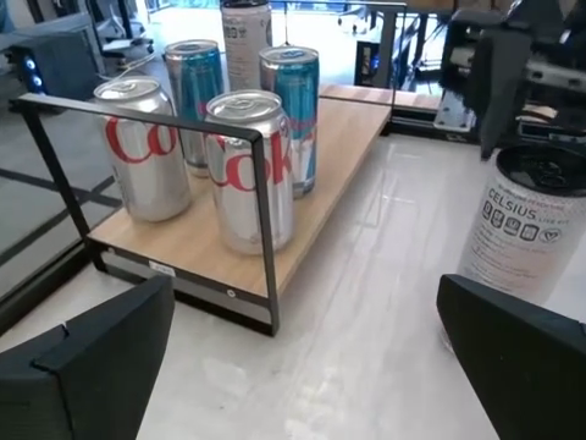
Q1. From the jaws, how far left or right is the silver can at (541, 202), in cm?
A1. 12.6 centimetres right

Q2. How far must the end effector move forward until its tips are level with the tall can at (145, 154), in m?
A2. 0.235 metres

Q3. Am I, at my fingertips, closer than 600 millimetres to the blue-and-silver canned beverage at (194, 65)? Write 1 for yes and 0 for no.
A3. 1

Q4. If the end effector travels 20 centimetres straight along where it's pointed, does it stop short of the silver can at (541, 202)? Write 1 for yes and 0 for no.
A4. 0

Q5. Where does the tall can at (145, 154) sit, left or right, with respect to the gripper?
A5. Left

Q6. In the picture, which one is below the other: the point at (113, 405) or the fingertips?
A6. The point at (113, 405)

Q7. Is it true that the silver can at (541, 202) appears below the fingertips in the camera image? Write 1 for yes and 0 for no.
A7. 0

